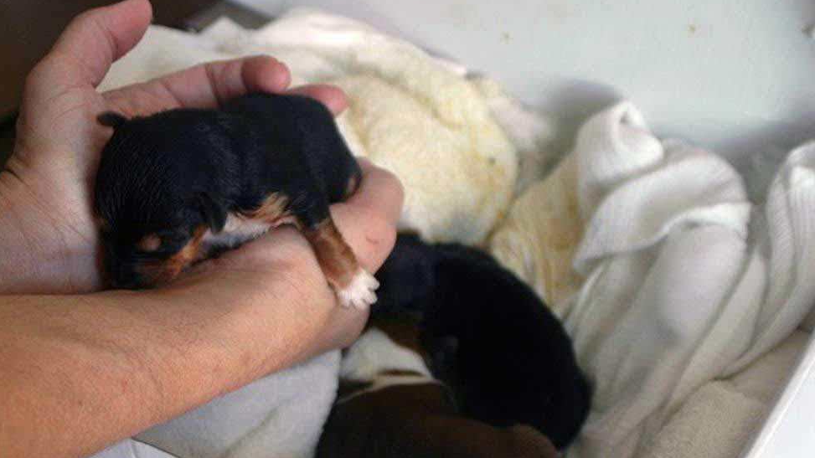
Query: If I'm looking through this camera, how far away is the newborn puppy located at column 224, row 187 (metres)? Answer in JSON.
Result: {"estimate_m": 0.705}
